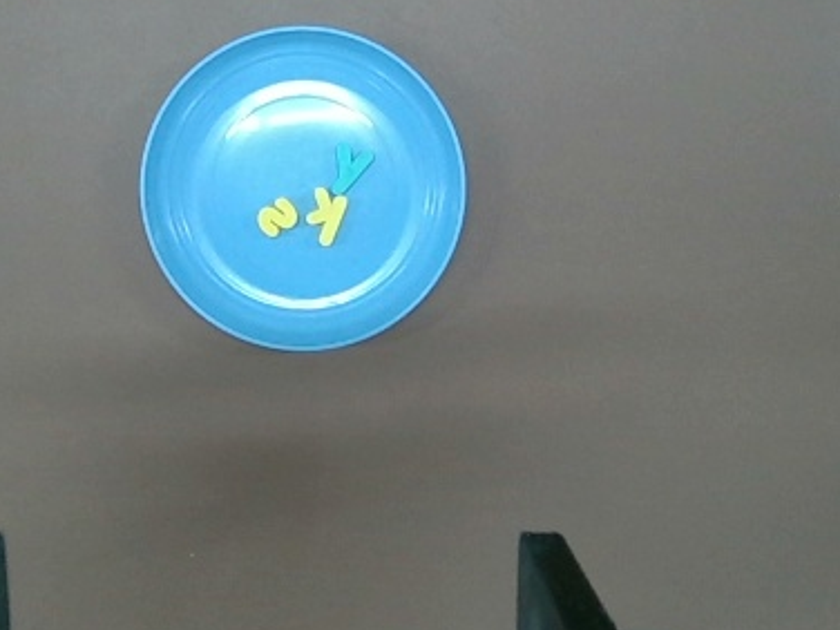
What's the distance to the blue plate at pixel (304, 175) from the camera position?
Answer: It's roughly 54.3 cm from the lens.
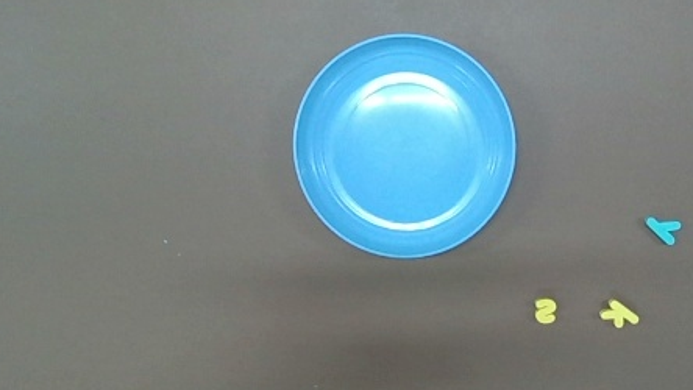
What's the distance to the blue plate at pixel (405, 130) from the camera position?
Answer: It's roughly 55.1 cm from the lens.
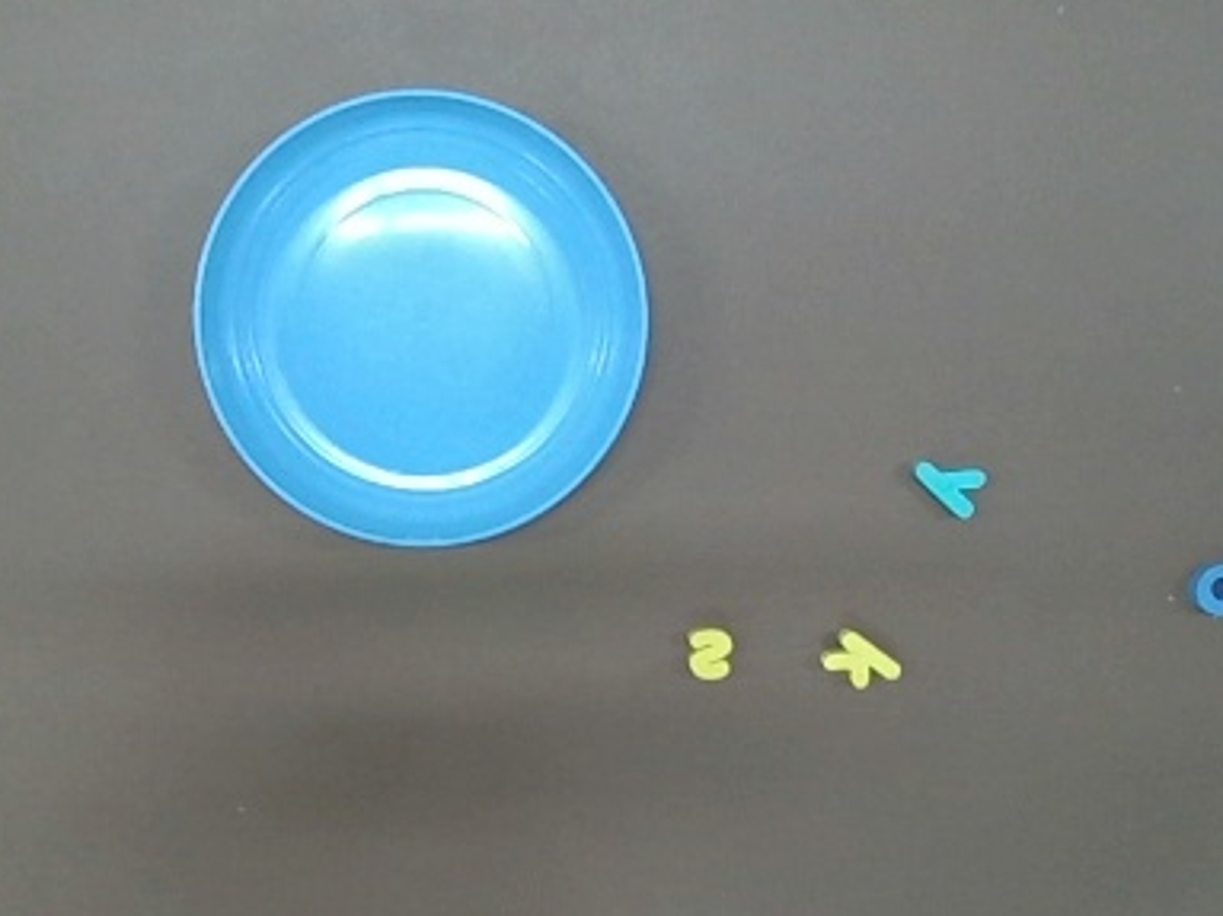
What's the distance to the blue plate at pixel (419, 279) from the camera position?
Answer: It's roughly 55.3 cm from the lens.
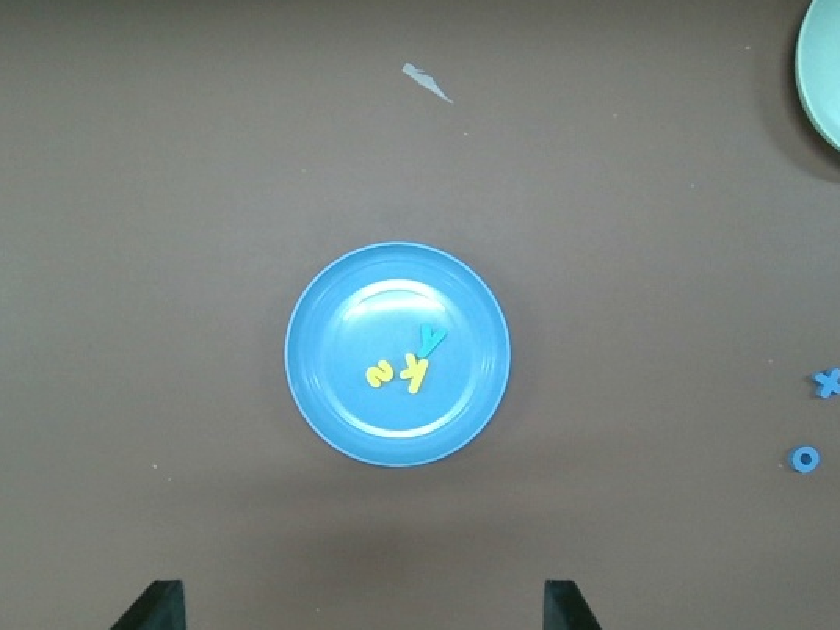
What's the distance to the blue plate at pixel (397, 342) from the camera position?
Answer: It's roughly 55.0 cm from the lens.
